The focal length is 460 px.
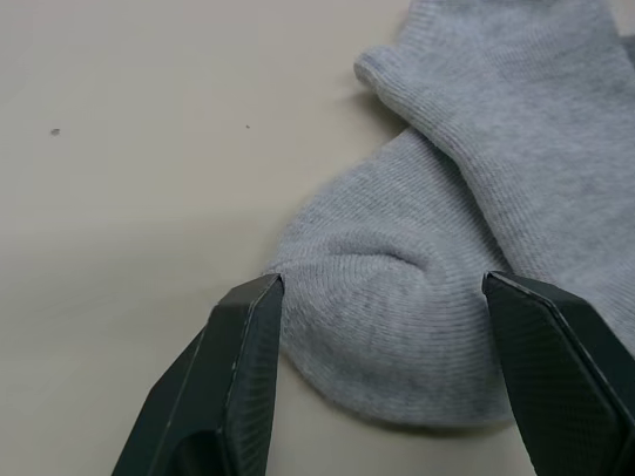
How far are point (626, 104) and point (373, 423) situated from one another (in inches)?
5.18

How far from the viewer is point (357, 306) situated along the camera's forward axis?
91 mm

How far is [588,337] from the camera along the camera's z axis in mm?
65

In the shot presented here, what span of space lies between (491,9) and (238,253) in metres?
0.120

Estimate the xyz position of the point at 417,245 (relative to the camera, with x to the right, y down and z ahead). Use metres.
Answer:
(0.023, 0.002, 0.105)

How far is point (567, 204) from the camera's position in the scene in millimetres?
112

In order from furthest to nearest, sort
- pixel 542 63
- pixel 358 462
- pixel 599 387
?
pixel 542 63
pixel 358 462
pixel 599 387

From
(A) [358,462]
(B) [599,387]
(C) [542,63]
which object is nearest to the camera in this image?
(B) [599,387]

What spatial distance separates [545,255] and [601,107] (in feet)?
0.241

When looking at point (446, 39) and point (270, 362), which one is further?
point (446, 39)

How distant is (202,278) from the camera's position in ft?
0.397

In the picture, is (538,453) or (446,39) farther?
(446,39)

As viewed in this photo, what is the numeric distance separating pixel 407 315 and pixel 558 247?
0.042 m

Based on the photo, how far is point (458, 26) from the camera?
0.503 feet

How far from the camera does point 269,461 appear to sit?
0.094 meters

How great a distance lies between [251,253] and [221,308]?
51 mm

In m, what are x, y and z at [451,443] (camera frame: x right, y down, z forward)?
(0.028, 0.043, 0.094)

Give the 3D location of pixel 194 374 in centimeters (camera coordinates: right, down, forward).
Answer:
(-1.7, 1.9, 6.5)

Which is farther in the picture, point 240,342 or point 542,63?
point 542,63

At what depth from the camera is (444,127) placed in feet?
0.395

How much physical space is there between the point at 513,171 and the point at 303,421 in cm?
7.8

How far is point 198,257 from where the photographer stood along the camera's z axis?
125mm

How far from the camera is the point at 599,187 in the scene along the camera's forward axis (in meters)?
0.118
